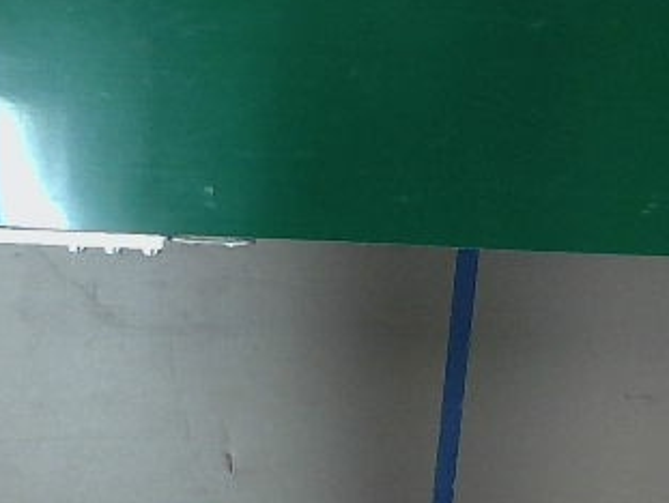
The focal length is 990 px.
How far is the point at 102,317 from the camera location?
1.470 ft

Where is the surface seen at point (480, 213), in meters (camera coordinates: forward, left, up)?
(0.382, -0.054, 0.014)

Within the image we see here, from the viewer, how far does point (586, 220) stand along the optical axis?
1.269 ft

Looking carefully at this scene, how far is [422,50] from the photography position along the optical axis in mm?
371

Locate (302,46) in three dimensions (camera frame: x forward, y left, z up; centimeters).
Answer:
(36.7, 1.2, 7.5)

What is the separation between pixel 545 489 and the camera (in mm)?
488

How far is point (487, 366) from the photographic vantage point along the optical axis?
0.472 m

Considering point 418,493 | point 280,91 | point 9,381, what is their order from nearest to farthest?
point 280,91 → point 9,381 → point 418,493

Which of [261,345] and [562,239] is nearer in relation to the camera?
[562,239]

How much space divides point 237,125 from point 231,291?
106mm

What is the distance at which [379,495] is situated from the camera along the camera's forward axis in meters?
0.481

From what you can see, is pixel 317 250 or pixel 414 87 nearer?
pixel 414 87

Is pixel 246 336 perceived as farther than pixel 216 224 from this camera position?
Yes

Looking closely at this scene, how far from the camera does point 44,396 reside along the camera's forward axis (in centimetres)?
45.4

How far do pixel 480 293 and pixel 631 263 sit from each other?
0.226ft

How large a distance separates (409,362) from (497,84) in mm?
148

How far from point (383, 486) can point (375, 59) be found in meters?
0.214

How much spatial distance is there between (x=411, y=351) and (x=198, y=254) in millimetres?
109

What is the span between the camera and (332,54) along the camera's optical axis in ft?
1.208

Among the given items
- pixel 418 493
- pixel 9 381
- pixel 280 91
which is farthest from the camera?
pixel 418 493

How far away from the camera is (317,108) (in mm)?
371

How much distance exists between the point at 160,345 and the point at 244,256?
5.7 centimetres

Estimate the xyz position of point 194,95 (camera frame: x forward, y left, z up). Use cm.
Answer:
(36.5, 5.2, 5.8)
